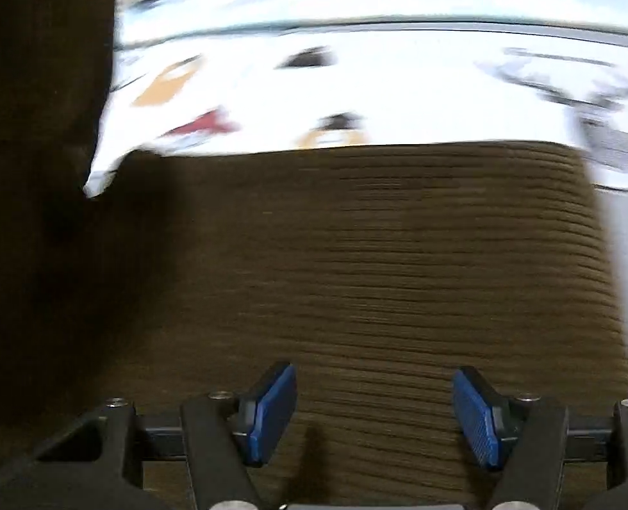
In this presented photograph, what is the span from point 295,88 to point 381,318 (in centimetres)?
33.4

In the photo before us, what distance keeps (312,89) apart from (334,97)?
3.3cm

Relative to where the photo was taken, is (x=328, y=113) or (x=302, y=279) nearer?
(x=302, y=279)

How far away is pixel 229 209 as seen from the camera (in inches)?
10.12

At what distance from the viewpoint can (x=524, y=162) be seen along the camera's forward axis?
0.219 m

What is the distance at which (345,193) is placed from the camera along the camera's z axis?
0.244 meters

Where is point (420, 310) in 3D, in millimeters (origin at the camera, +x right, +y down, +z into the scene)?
(44, 23, 197)

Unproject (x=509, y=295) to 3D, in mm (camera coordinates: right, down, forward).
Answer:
(82, 17, 190)

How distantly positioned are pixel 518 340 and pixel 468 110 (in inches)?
10.80

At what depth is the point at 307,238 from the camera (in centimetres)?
23.5

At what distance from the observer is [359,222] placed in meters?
0.232

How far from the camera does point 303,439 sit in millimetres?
165

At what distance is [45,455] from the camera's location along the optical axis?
2.81 inches

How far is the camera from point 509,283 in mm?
193

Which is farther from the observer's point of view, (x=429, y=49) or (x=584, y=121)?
(x=429, y=49)

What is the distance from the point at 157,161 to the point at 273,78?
0.247 meters

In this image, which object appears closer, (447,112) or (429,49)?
(447,112)
